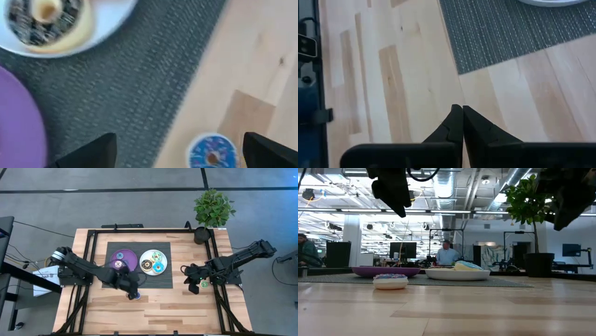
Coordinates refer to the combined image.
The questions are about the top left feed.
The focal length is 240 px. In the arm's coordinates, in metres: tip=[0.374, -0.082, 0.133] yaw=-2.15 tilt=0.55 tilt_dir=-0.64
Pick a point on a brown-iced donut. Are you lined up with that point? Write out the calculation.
Brown-iced donut: pixel (46, 8)
Going straight down, the gripper lands at: (166, 148)
Gap right in the image ≈ -0.118 m
Gap up in the image ≈ 0.131 m
Image right, in the arm's axes = (cos(yaw), sin(yaw)) = (cos(-2.15), sin(-2.15)) = (-0.547, -0.837)
Image up, in the arm's axes = (-sin(yaw), cos(yaw)) = (0.837, -0.547)
Move = gap right × image right + gap up × image up = -0.118 × (-0.547, -0.837) + 0.131 × (0.837, -0.547) = (0.174, 0.027) m
Goal = tip + move = (0.374, -0.082) + (0.174, 0.027) = (0.548, -0.055) m
Distance to move = √(0.174² + 0.027²) = 0.176 m
Lined up (within 0.02 m)? 0.176 ≥ 0.02, so no
